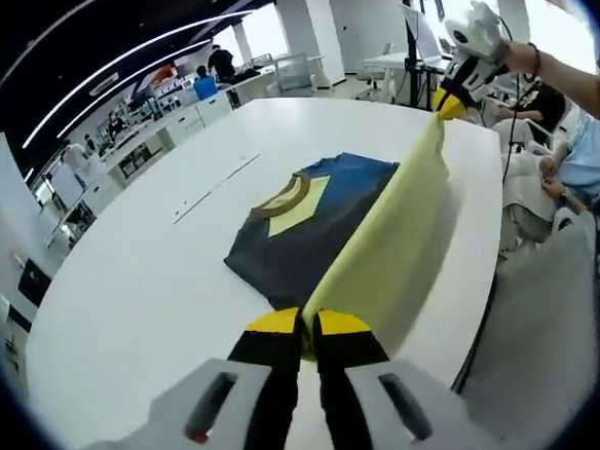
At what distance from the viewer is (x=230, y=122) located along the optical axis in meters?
0.864

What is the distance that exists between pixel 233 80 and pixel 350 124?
2.505m

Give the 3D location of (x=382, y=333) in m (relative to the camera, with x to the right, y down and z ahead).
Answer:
(0.091, 0.122, 0.208)

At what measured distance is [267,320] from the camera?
3.89 inches

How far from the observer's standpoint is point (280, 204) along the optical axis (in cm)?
38.6

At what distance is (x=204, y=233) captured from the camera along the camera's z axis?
39.6 cm

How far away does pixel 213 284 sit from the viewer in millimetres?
311

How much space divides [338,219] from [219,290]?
8.30 inches

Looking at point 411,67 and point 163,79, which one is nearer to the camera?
point 411,67

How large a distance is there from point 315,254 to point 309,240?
27 mm

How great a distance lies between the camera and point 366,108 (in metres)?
0.631

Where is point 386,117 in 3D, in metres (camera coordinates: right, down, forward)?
(0.259, -0.319, 0.554)

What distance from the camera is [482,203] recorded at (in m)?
0.275

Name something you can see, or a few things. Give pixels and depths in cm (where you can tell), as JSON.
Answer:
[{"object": "grey mesh chair", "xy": [541, 327]}, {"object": "white table", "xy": [151, 286], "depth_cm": 33.6}]

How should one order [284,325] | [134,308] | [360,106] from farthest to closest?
[360,106] → [134,308] → [284,325]

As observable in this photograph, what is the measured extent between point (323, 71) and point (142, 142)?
3.221m

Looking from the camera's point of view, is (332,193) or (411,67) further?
(411,67)

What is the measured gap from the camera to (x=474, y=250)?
0.765 feet
